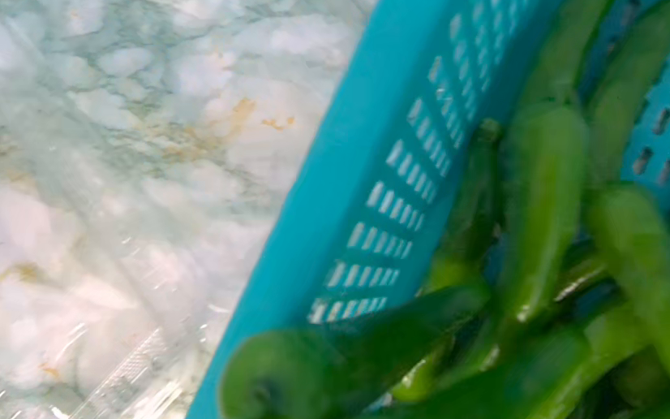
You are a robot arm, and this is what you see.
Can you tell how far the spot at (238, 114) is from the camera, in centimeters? around 21.9 cm
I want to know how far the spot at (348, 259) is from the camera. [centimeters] around 13.3 cm
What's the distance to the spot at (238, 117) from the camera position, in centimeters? around 21.9 cm
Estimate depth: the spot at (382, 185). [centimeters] around 13.3 cm
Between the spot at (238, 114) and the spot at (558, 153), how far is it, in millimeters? around 122 mm
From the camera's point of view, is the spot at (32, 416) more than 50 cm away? no
